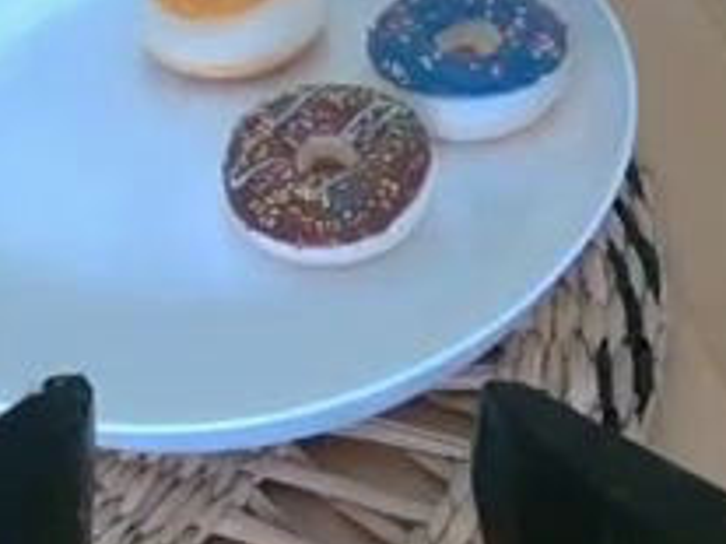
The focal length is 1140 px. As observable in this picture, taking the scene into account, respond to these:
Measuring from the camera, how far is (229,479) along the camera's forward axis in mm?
228

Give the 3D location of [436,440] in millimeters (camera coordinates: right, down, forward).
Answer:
(13, 33, 230)

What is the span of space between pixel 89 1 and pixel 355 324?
14.5 cm

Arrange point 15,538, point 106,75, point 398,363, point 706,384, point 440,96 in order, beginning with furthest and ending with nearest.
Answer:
point 106,75 → point 440,96 → point 706,384 → point 398,363 → point 15,538

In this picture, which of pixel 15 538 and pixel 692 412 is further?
pixel 692 412

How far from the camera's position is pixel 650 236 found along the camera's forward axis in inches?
10.50

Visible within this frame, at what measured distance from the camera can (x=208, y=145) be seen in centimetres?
28.8

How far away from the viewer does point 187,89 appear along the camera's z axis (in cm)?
30.1

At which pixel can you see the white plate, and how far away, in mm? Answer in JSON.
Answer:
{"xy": [47, 233], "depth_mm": 270}

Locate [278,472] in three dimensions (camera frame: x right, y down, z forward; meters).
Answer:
(-0.018, 0.040, 0.228)

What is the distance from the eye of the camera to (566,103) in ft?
0.898

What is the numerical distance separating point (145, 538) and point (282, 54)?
0.134 m

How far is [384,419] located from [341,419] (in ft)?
0.061

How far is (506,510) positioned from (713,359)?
16.0cm

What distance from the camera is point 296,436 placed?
0.707ft

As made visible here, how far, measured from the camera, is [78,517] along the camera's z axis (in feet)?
0.292

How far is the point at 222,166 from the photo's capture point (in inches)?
10.38

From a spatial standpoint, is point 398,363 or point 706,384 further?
point 706,384
